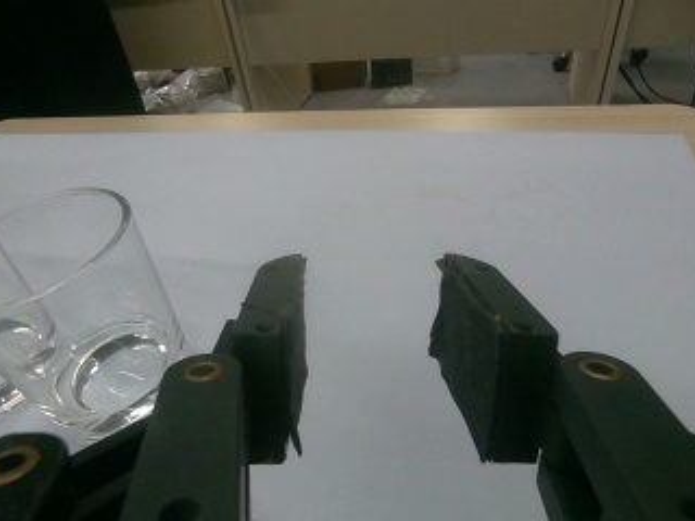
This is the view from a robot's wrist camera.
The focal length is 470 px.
If I'm looking through this camera, how far away is the point at 346,363? Give it in cm.
21.4 cm.
distance from camera to the point at 300,100? Give it in cm.
217.9 cm.
Which object lies further away from the lens, the point at 116,94 or the point at 35,255?
The point at 116,94.
I'd like the distance from the camera to the point at 478,404. Give it in cm.
8.1 cm.
Can you tell if the point at 74,51 is closer to the camera than the point at 557,428? (Y/N)
N.
Find the real distance, not the image one, between the point at 300,100 and the point at 478,404. Give it in cm.
224.6 cm.
